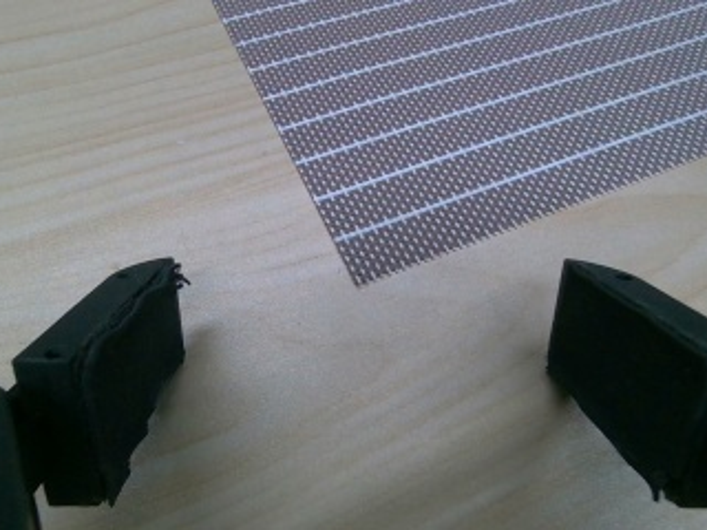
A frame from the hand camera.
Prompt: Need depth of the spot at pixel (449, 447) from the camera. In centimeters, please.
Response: Roughly 9.3 centimeters from the viewpoint.

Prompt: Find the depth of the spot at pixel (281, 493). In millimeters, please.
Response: Roughly 88 millimeters from the viewpoint.

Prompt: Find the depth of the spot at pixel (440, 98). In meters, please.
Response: It's 0.137 meters away.

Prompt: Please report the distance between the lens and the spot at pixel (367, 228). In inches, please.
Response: Around 4.5 inches.

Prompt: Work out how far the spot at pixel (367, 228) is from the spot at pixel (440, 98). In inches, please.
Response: They're about 1.9 inches apart.

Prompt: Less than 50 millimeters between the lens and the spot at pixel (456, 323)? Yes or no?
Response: no

